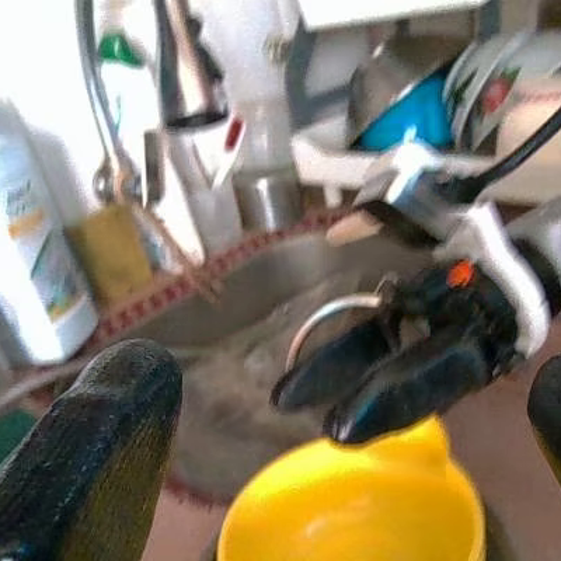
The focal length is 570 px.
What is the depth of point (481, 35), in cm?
66.1
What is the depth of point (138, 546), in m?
0.083
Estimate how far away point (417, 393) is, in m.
0.227
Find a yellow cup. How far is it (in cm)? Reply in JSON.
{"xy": [354, 547], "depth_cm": 26.4}
